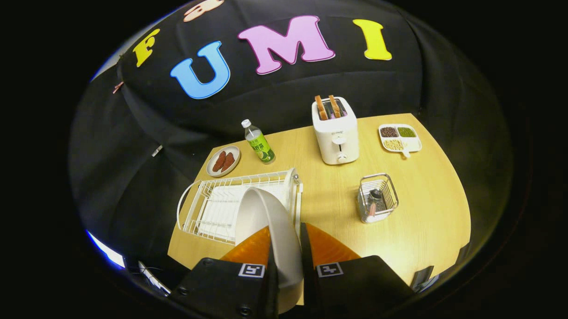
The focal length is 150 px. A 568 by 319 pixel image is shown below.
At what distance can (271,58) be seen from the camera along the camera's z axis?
49.2 cm

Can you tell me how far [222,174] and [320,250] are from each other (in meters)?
0.608

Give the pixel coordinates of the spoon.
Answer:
(372, 209)

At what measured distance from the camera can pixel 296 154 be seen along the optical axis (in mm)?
584

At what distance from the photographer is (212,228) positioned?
0.440 m

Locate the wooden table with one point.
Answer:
(432,199)

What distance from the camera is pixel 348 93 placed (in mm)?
606

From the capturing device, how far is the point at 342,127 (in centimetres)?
36.5

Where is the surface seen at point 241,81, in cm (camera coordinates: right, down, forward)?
(-19.2, -39.4, 57.3)

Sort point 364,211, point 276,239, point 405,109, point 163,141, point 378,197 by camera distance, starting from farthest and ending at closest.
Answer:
point 163,141
point 405,109
point 378,197
point 364,211
point 276,239

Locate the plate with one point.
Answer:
(264,213)

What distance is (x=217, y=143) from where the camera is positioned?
2.864 ft

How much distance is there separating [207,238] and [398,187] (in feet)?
2.110

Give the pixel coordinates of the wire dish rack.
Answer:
(204, 209)

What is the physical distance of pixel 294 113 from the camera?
2.303 feet

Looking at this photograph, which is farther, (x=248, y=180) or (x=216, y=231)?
(x=248, y=180)

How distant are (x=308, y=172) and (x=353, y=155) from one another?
6.36 inches

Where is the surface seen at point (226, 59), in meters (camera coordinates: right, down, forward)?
(-0.255, -0.493, 0.479)

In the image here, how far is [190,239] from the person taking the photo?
0.435m

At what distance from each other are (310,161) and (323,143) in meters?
0.128

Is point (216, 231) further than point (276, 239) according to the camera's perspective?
Yes
